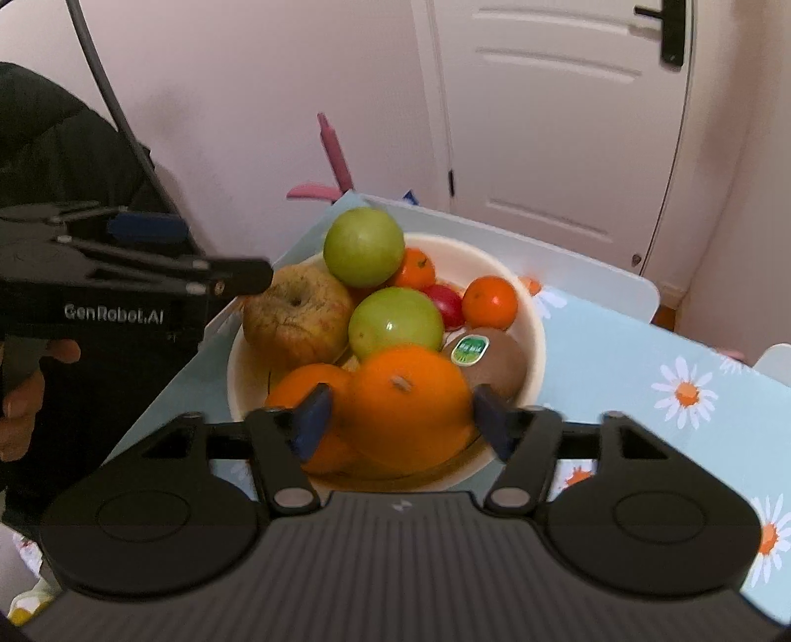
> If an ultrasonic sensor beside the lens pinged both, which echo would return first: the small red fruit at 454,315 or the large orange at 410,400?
the large orange
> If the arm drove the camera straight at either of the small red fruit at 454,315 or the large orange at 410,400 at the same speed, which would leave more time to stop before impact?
the small red fruit
